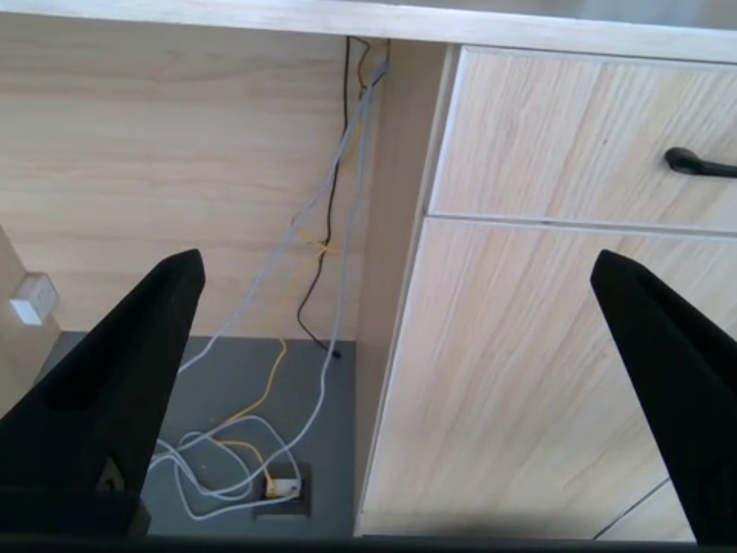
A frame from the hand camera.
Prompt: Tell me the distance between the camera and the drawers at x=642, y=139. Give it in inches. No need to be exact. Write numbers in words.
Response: thirteen inches

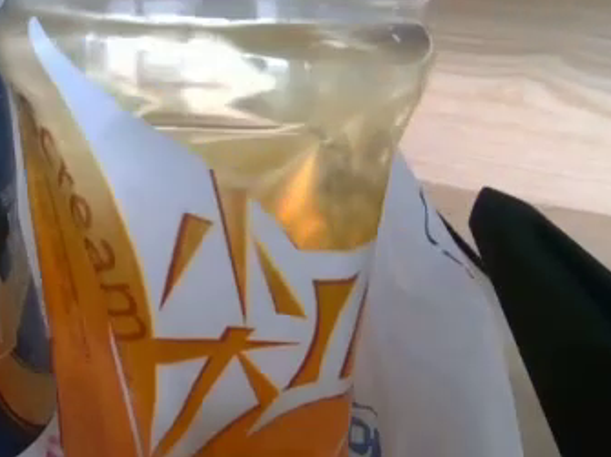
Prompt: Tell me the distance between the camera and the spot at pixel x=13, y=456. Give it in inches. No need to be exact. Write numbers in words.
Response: seven inches

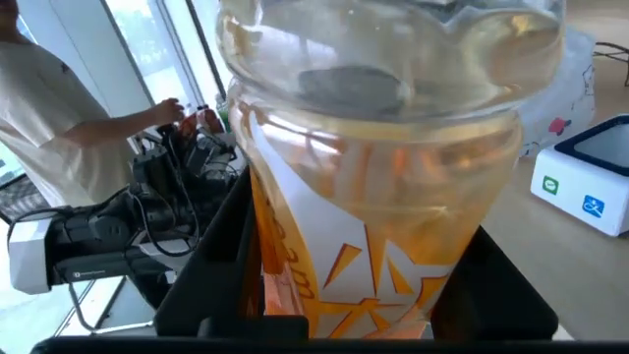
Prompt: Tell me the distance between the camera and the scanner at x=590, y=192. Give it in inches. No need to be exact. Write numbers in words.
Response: twelve inches

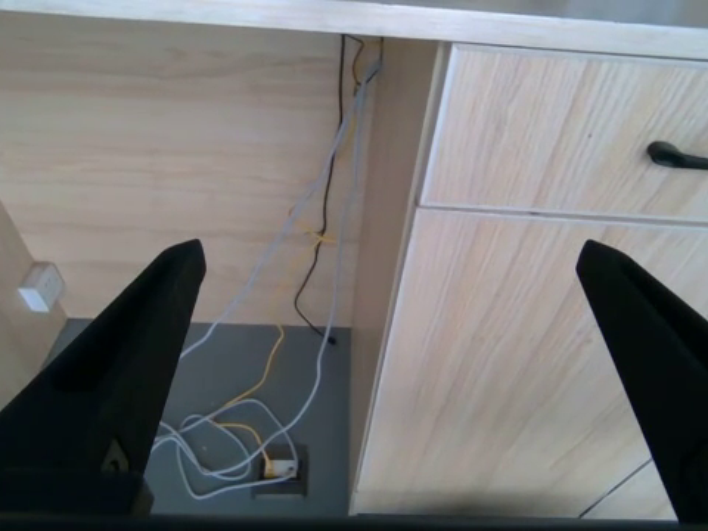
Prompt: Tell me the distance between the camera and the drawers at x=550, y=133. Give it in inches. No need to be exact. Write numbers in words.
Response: thirteen inches

